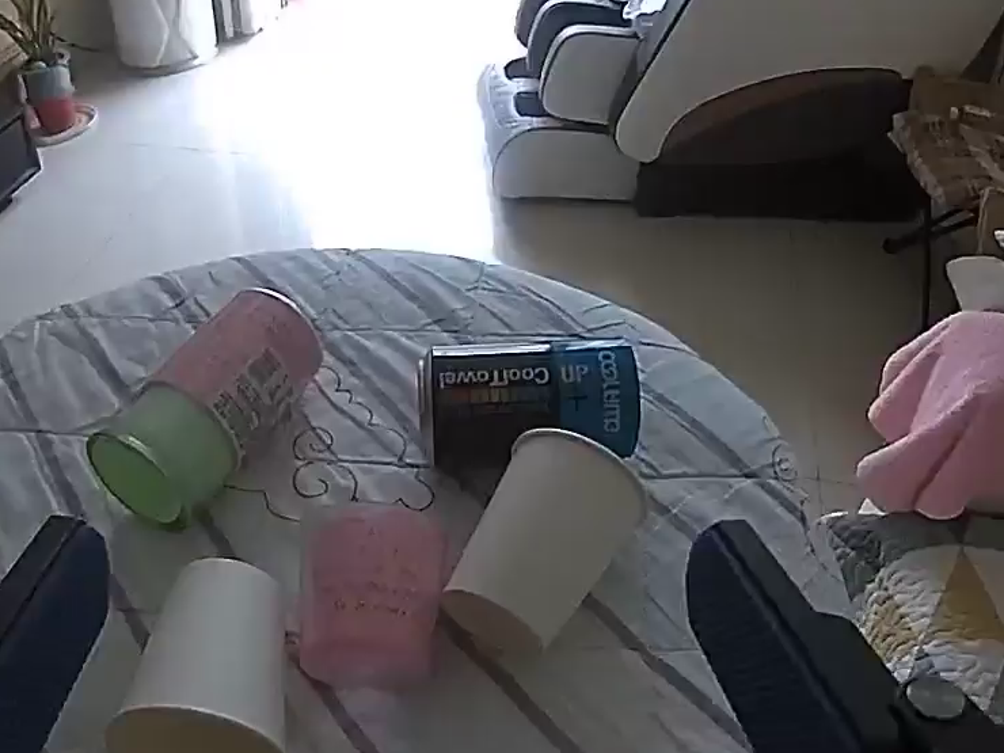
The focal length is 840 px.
Operator: To help a person at the camera spot the white paper cup near (x=570, y=504), should I tell them it's right or left of the pink cup near (x=375, y=565)?
Robot: right
Operator: Scanning the image column by column from left to right, which do you reach first, the pink cup near (x=375, y=565) or the white paper cup near (x=570, y=504)?
Robot: the pink cup
